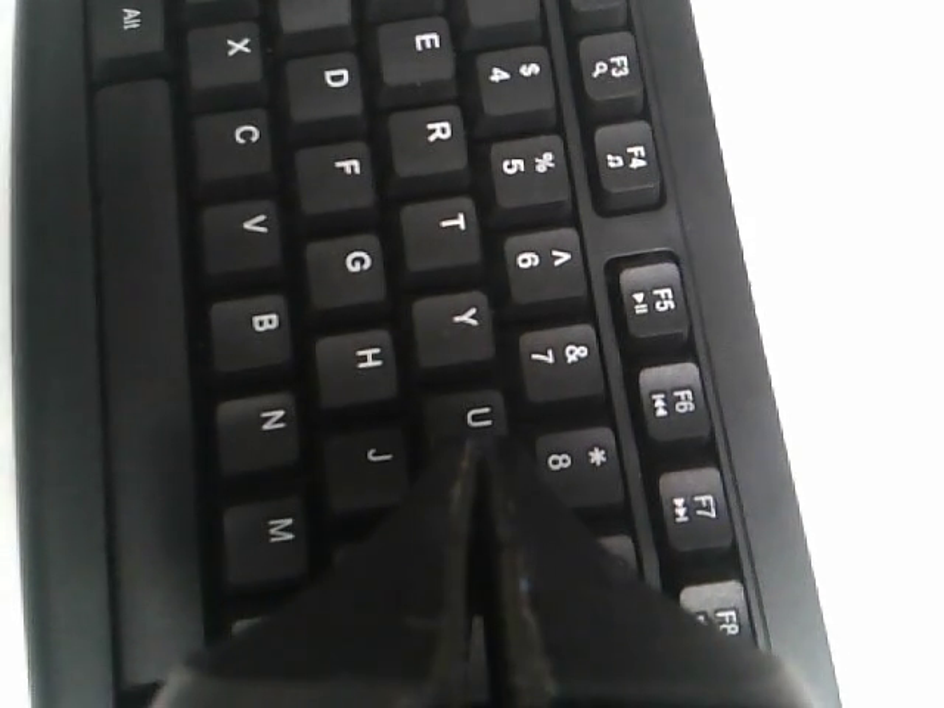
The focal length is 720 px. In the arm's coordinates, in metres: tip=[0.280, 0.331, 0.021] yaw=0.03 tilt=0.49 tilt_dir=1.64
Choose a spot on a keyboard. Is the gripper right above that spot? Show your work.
Keyboard: at (146, 370)
Spot straight below the gripper: (479, 519)
Error right in the picture ≈ -0.063 m
Error up in the picture ≈ 0.026 m
Picture right, in the arm's axes = (cos(yaw), sin(yaw)) = (cos(0.03), sin(0.03)) = (1.000, 0.030)
Picture up, in the arm's axes = (-sin(yaw), cos(yaw)) = (-0.030, 1.000)
Move = error right × picture right + error up × picture up = -0.063 × (1.000, 0.030) + 0.026 × (-0.030, 1.000) = (-0.064, 0.024) m
Target = tip + move = (0.280, 0.331) + (-0.064, 0.024) = (0.216, 0.355) m
Distance to move = √((-0.064)² + 0.024²) = 0.068 m
Lined up (within 0.02 m)? 0.068 ≥ 0.02, so no
